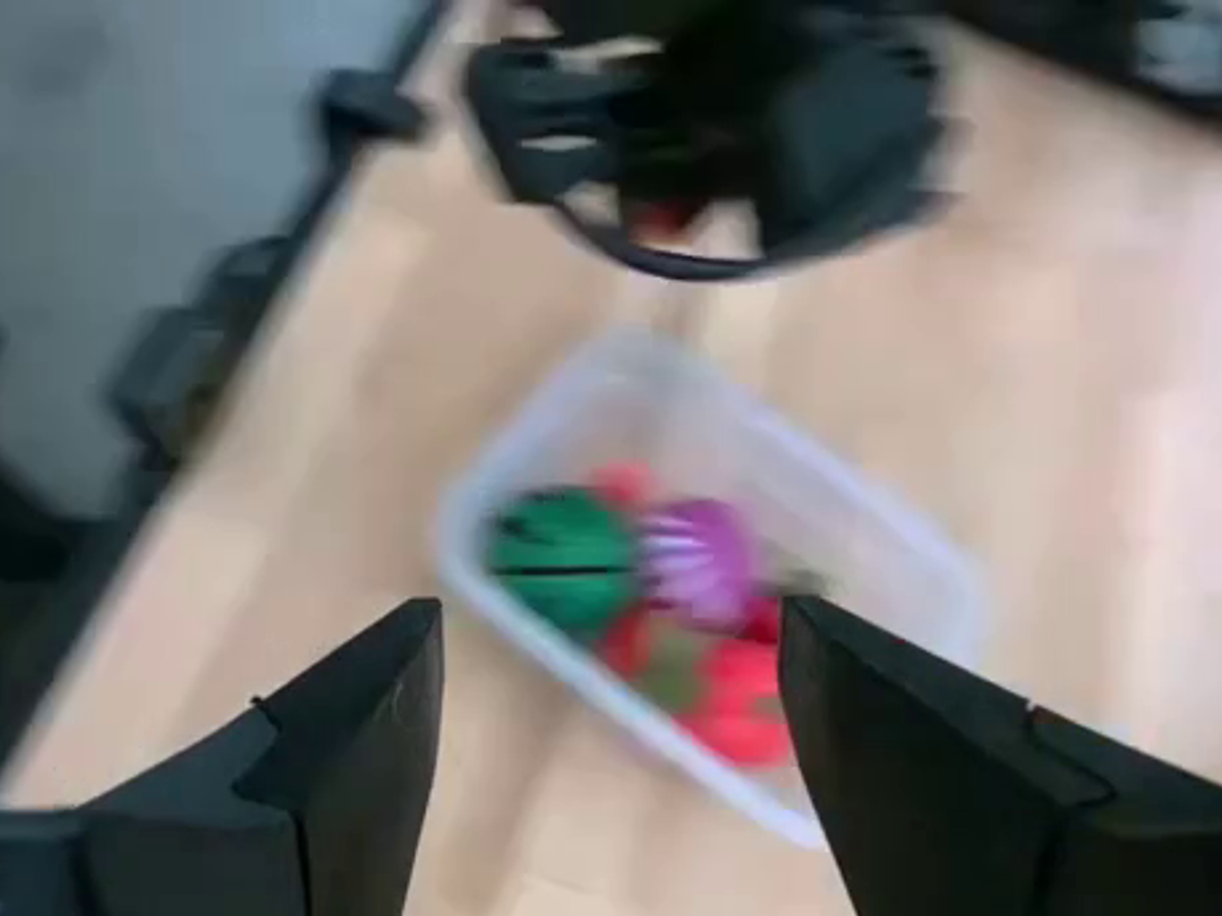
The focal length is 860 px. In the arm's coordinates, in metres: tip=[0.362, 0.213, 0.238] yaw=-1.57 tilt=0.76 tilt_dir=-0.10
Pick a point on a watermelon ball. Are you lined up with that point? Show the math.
Watermelon ball: at (560, 547)
Going straight down, the gripper lands at: (493, 772)
Offset right in the image ≈ 0.019 m
Offset up in the image ≈ 0.072 m
Image right, in the arm's axes = (cos(yaw), sin(yaw)) = (cos(-1.57), sin(-1.57)) = (0.001, -1.000)
Image up, in the arm's axes = (-sin(yaw), cos(yaw)) = (1.000, 0.001)
Move = offset right * image right + offset up * image up = 0.019 * (0.001, -1.000) + 0.072 * (1.000, 0.001) = (0.072, -0.019) m
Target = tip + move = (0.362, 0.213) + (0.072, -0.019) = (0.434, 0.194) m
Length of the move = sqrt(0.072^2 + (-0.019)^2) = 0.074 m
Lined up (within 0.02 m)? 0.074 >= 0.02, so no
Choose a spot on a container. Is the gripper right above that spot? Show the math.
Container: at (637, 400)
Going straight down, the gripper lands at: (493, 772)
Offset right in the image ≈ 0.052 m
Offset up in the image ≈ 0.137 m
Image right, in the arm's axes = (cos(yaw), sin(yaw)) = (cos(-1.57), sin(-1.57)) = (0.001, -1.000)
Image up, in the arm's axes = (-sin(yaw), cos(yaw)) = (1.000, 0.001)
Move = offset right * image right + offset up * image up = 0.052 * (0.001, -1.000) + 0.137 * (1.000, 0.001) = (0.137, -0.052) m
Target = tip + move = (0.362, 0.213) + (0.137, -0.052) = (0.499, 0.161) m
Length of the move = sqrt(0.137^2 + (-0.052)^2) = 0.147 m
Lined up (within 0.02 m)? 0.147 >= 0.02, so no
